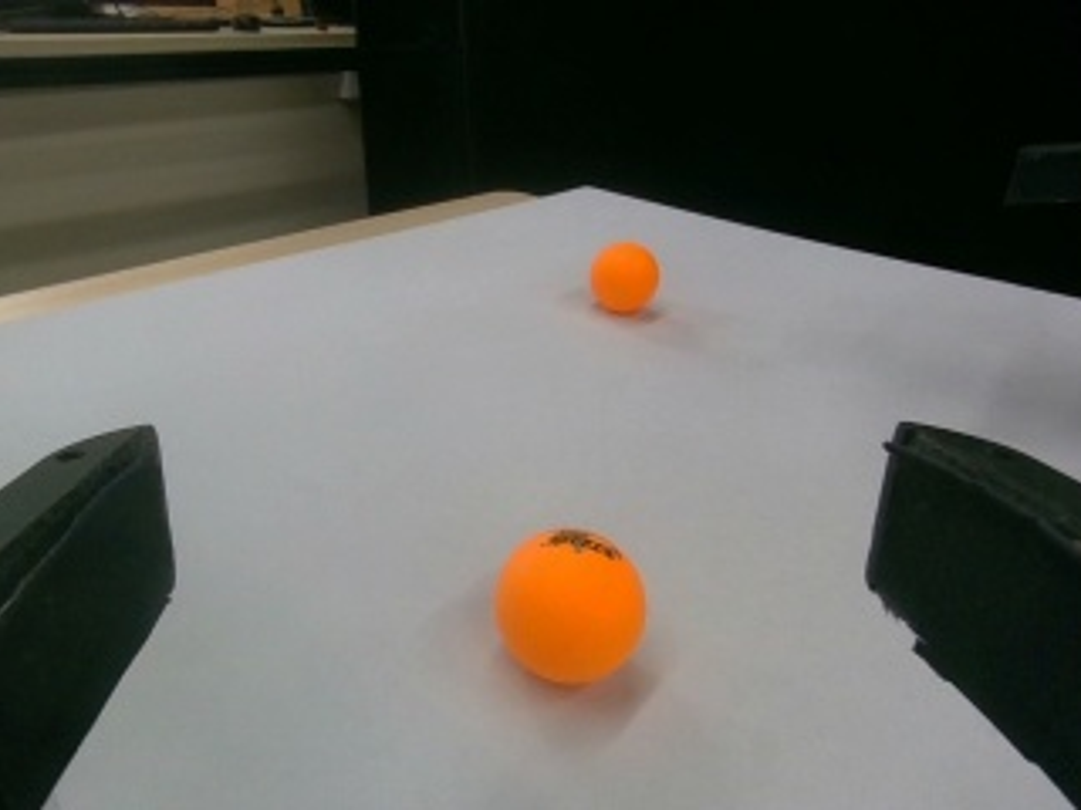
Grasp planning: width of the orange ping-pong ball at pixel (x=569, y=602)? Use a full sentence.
Edge to edge, the orange ping-pong ball at pixel (x=569, y=602) spans 3.8 cm.
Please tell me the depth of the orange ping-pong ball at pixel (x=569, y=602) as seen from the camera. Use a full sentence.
The depth of the orange ping-pong ball at pixel (x=569, y=602) is 18.1 cm.
